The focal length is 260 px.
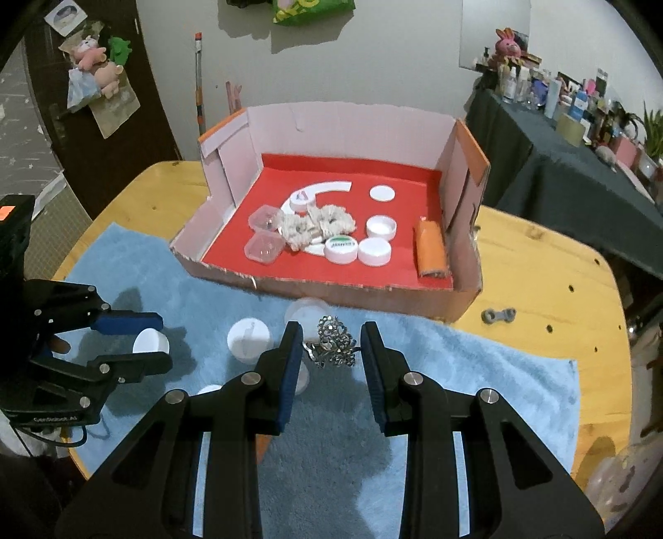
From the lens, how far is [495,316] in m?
0.196

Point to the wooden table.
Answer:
(560,290)

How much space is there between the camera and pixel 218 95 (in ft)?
3.517

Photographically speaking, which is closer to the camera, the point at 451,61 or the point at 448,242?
the point at 448,242

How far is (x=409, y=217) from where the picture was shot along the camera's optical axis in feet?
0.905

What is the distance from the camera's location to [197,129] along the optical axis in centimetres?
128.0

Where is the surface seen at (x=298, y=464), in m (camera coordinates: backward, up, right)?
(-0.139, -0.139, -0.022)

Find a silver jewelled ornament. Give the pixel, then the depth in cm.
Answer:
(334, 342), 11.9 cm

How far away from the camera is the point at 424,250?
0.224m

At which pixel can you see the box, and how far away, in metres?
[332, 290], 0.183 metres

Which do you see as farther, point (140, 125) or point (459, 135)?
point (140, 125)

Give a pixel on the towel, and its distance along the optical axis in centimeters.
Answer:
(477, 373), 16.6 centimeters

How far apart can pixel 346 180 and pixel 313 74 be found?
92.7 cm

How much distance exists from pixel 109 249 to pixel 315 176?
33.8cm

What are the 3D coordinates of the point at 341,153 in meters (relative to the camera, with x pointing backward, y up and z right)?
(-0.307, 0.145, 0.016)

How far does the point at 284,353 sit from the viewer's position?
9.1 centimetres

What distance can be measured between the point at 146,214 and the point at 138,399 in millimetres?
303

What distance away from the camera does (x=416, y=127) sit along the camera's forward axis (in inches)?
10.01

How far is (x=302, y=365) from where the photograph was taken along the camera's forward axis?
0.179 m

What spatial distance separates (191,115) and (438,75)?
1.369 m

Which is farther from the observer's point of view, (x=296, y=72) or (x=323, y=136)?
(x=296, y=72)
